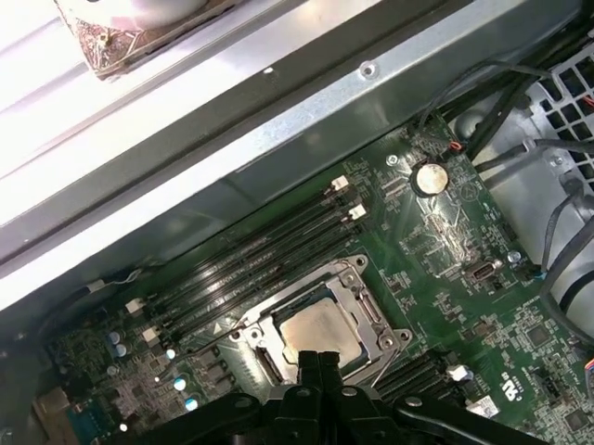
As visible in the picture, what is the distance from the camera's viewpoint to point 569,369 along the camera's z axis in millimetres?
235

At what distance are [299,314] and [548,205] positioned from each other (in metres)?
0.19

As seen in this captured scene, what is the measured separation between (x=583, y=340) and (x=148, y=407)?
28.0 cm

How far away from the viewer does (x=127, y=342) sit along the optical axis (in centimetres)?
24.0

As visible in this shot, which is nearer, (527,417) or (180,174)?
(180,174)

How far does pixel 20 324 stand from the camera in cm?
17.7

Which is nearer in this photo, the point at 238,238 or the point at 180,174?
the point at 180,174

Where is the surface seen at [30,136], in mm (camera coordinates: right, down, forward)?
(-196, -67, 270)

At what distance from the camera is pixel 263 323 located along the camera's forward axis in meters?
0.23

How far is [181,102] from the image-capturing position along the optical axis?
0.27 meters

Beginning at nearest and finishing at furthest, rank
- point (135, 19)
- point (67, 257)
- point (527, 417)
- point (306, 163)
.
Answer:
point (67, 257) → point (306, 163) → point (527, 417) → point (135, 19)

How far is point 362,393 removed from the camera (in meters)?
0.11

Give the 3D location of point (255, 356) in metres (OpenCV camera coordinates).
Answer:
(-0.025, 0.082, 0.233)

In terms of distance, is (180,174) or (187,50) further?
(187,50)

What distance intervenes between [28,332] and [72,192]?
14.3 cm

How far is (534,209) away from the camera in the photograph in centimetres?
25.2

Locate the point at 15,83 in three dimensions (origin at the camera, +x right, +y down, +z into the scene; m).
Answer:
(-0.208, -0.107, 0.271)

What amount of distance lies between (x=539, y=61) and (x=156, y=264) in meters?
0.28

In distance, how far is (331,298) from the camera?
23.3cm

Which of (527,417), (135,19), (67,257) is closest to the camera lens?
(67,257)

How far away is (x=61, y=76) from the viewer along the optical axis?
27.1cm

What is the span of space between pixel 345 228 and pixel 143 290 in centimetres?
13.8

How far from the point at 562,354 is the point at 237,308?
21.3 cm
